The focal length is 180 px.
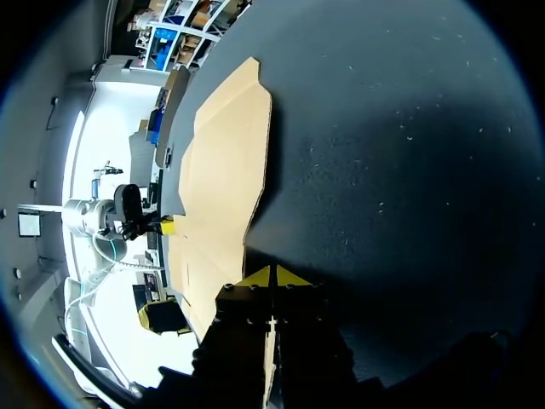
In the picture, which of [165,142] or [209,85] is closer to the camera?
[209,85]

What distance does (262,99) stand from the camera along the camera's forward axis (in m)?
0.117

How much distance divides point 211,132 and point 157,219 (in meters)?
0.242

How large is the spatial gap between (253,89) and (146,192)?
317.1 cm

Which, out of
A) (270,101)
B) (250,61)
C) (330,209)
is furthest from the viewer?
(250,61)

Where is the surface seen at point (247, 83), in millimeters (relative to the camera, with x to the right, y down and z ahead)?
(-25, -113, 139)

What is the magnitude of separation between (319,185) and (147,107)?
3.806 metres

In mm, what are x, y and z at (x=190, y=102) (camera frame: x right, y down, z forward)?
(-220, -266, 375)

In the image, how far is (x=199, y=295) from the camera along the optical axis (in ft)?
0.730

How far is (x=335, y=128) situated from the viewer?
7.6 cm

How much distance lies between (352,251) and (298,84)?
100 millimetres

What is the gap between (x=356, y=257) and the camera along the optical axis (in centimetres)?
6.7

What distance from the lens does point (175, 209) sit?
1.213 ft

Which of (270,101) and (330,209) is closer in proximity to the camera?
(330,209)

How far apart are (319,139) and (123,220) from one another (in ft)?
1.259

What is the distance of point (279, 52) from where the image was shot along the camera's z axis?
108mm

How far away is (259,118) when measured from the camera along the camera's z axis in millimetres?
118

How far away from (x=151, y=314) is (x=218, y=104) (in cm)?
290.1

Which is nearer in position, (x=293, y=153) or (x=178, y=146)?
(x=293, y=153)

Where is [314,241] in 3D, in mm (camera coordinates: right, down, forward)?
(19, 18, 84)

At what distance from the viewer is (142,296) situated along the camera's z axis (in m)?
2.220

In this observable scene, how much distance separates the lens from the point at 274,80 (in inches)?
4.39

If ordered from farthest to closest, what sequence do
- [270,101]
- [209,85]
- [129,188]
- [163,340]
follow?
[163,340] → [129,188] → [209,85] → [270,101]
